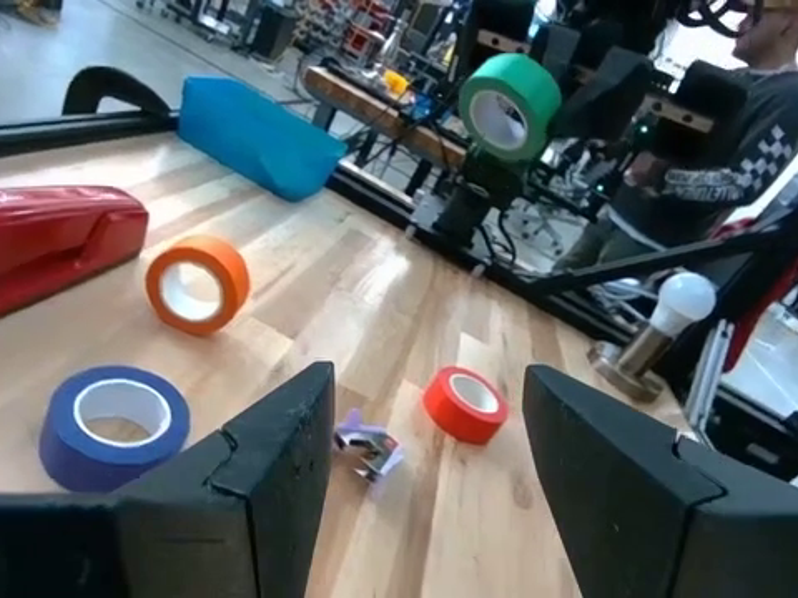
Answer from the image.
(1) Is the gripper located left or right of the green tape roll near (509, 92) in the camera view?
Solution: left
(2) Which way across the photo must the orange roll near (197, 316) be dragged so that it reaches the green tape roll near (509, 92)? Answer right or left.
Solution: right
(3) From the orange roll near (197, 316), which vertical direction in the image leads to the green tape roll near (509, 92)? Say up or down.
Solution: up
